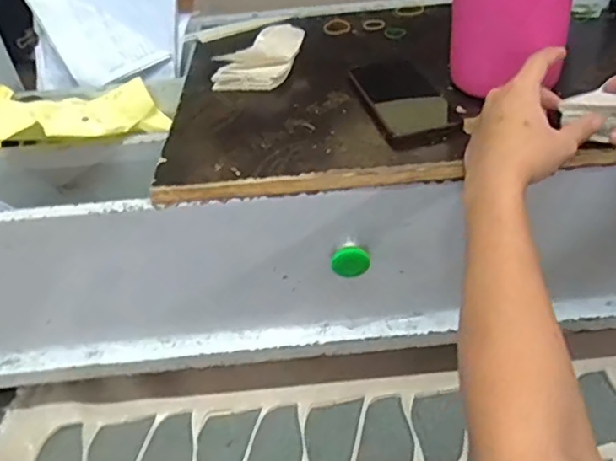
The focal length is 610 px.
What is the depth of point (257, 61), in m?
0.711
